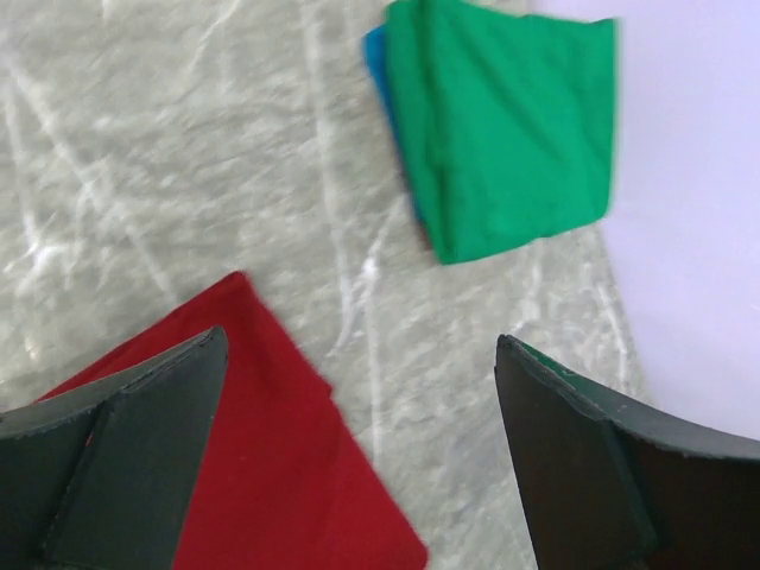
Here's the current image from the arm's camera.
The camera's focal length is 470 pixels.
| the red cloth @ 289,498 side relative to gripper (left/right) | left |
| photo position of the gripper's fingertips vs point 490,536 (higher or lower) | higher |
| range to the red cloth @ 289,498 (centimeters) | 30 |
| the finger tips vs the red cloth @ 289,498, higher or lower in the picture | higher |
